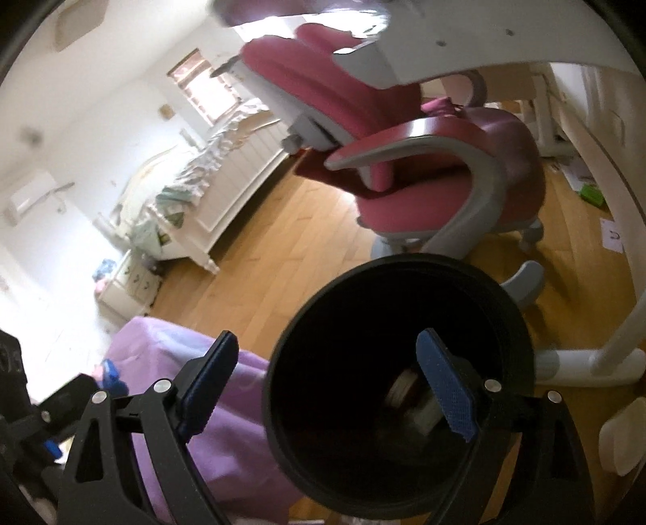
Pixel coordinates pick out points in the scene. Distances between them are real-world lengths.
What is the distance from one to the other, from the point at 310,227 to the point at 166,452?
1380 millimetres

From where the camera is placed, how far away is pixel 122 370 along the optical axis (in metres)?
0.261

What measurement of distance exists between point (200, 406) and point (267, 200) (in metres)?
2.107

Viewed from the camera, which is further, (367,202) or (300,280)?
(300,280)

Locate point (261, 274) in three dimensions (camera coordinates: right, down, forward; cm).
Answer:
(-34.5, 2.1, 136.3)

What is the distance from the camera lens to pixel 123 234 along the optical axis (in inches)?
99.86

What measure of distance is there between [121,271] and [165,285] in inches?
22.57

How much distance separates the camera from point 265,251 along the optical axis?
1.493 metres

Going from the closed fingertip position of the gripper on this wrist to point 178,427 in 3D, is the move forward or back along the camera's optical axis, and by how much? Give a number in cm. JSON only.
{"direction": "back", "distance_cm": 7.5}

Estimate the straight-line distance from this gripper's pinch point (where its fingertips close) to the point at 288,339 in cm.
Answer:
18.0

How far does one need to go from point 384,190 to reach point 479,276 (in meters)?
0.278

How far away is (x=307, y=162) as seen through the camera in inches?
18.95

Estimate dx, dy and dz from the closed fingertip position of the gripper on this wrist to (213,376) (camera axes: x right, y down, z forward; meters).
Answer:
(-0.043, 0.004, -0.047)

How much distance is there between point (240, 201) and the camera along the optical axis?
6.071 feet

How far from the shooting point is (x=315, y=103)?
301 mm

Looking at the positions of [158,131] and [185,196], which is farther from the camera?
[158,131]

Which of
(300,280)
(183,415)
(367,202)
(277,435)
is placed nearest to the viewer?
(183,415)

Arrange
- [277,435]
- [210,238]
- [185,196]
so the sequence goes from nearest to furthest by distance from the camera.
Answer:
1. [277,435]
2. [185,196]
3. [210,238]

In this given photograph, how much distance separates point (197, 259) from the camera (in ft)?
5.192

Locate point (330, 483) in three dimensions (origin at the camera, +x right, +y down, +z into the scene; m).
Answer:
(0.006, 0.201, 0.172)

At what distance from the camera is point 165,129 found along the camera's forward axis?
290.0 centimetres

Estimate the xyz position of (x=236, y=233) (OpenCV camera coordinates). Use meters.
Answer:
(-0.723, -0.305, 1.963)

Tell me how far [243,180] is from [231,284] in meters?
0.899

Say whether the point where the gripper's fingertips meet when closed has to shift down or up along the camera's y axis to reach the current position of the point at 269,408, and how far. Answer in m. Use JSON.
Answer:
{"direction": "down", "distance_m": 0.113}

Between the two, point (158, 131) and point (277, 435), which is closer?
point (277, 435)

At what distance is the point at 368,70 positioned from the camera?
181 mm

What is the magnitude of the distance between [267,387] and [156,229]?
207.4 centimetres
